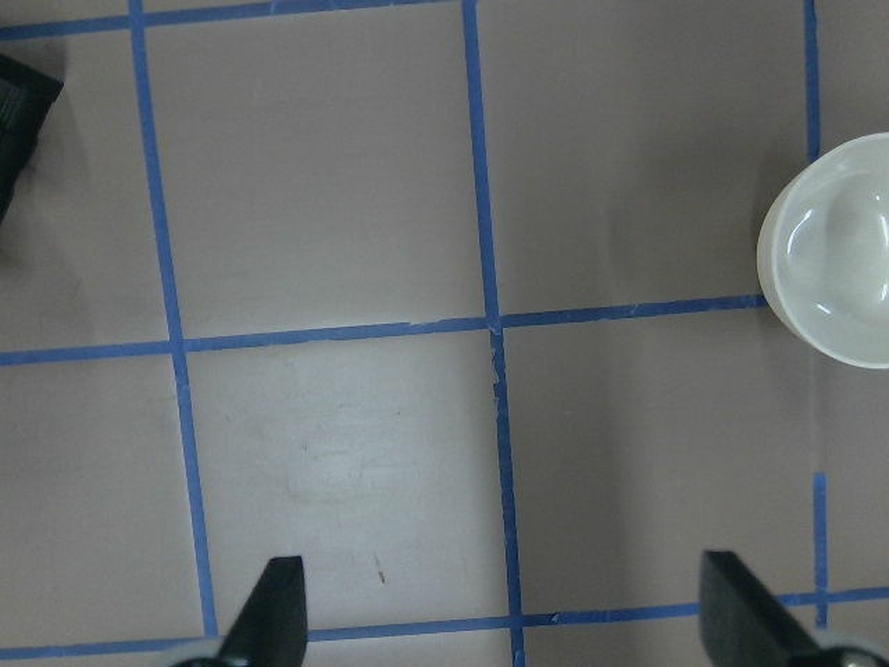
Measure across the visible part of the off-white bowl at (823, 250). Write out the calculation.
Physical size ≈ 12.2 cm
Edges: (823, 157), (823, 352)
Size in pixels = 352 − 157 = 195 px
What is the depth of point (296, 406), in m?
0.488
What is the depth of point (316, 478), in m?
0.494
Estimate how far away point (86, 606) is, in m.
0.505
